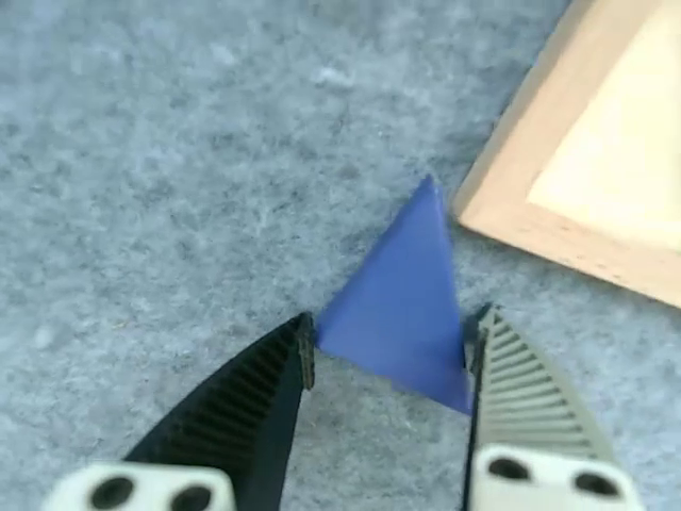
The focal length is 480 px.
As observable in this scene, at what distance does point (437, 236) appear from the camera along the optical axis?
0.10m

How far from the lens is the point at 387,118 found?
0.09 m

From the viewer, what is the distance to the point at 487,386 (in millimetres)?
95

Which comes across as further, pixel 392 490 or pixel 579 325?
pixel 392 490

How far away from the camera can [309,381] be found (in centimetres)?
12.0

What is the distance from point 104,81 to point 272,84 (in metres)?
0.03

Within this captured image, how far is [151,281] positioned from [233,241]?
0.02 meters

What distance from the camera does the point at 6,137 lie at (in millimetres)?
94

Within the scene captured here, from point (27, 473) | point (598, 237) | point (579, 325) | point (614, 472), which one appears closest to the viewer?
point (614, 472)

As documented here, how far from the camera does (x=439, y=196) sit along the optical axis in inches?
3.95

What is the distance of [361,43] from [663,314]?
0.10 m

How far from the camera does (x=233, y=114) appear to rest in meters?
0.09

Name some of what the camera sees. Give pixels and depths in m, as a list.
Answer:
- dark blue triangle (401, 309): 0.111 m

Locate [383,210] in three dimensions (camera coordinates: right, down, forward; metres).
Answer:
(0.009, -0.010, 0.103)

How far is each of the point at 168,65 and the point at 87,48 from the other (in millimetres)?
14

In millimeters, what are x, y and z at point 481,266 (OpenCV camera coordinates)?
(32, 2, 111)

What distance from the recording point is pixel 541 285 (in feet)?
0.37

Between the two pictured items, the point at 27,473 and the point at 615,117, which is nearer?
the point at 615,117
